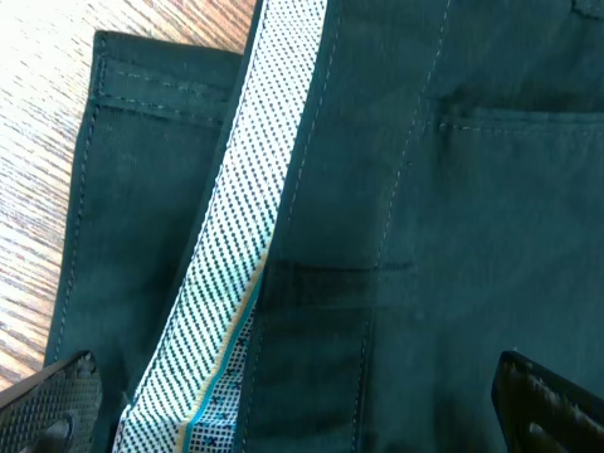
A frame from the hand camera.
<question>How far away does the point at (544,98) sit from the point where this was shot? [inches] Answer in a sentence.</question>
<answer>The camera's distance to the point at (544,98) comes out to 6.5 inches.</answer>
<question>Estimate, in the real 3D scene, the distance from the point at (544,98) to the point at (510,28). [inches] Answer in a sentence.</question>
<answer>The 3D distance between the point at (544,98) and the point at (510,28) comes to 1.3 inches.</answer>
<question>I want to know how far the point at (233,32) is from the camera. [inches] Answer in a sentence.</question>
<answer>The point at (233,32) sits 4.6 inches from the camera.</answer>
